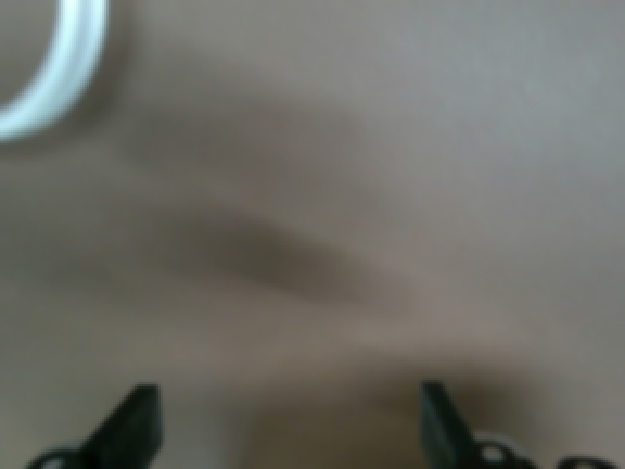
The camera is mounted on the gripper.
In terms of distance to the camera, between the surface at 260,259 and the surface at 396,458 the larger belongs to the surface at 396,458.
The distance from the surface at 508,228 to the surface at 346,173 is 4 inches.
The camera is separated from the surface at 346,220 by 9 inches.
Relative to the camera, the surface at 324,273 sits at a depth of 10 inches.
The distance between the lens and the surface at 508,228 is 9 inches.
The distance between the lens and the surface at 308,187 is 9 inches.
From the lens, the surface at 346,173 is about 9 inches away.
